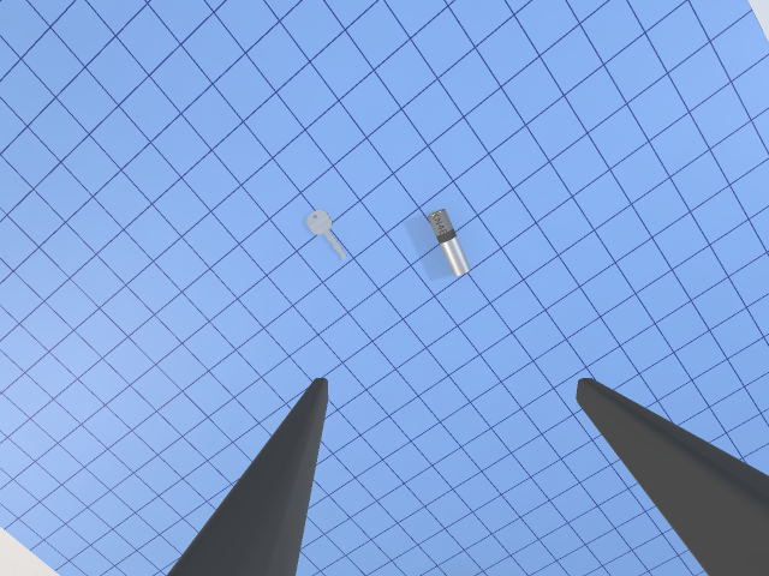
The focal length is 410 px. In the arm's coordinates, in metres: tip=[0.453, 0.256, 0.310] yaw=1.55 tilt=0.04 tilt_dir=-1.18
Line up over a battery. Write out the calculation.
Battery: at (448, 243)
Where the gripper would land: (415, 259)
Offset right in the image ≈ 0.031 m
Offset up in the image ≈ 0.020 m
Image right, in the arm's axes = (cos(yaw), sin(yaw)) = (cos(1.55), sin(1.55)) = (0.021, 1.000)
Image up, in the arm's axes = (-sin(yaw), cos(yaw)) = (-1.000, 0.021)
Move = offset right × image right + offset up × image up = 0.031 × (0.021, 1.000) + 0.020 × (-1.000, 0.021) = (-0.019, 0.031) m
Target = tip + move = (0.453, 0.256) + (-0.019, 0.031) = (0.434, 0.287) m
Length of the move = √((-0.019)² + 0.031²) = 0.036 m
Lined up to begin with (within 0.02 m)? 0.036 ≥ 0.02, so no
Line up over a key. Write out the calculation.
Key: at (323, 228)
Where the gripper would land: (415, 259)
Offset right in the image ≈ -0.092 m
Offset up in the image ≈ 0.031 m
Image right, in the arm's axes = (cos(yaw), sin(yaw)) = (cos(1.55), sin(1.55)) = (0.021, 1.000)
Image up, in the arm's axes = (-sin(yaw), cos(yaw)) = (-1.000, 0.021)
Move = offset right × image right + offset up × image up = -0.092 × (0.021, 1.000) + 0.031 × (-1.000, 0.021) = (-0.033, -0.091) m
Target = tip + move = (0.453, 0.256) + (-0.033, -0.091) = (0.420, 0.165) m
Length of the move = √((-0.033)² + (-0.091)²) = 0.097 m
Lined up to begin with (within 0.02 m)? 0.097 ≥ 0.02, so no
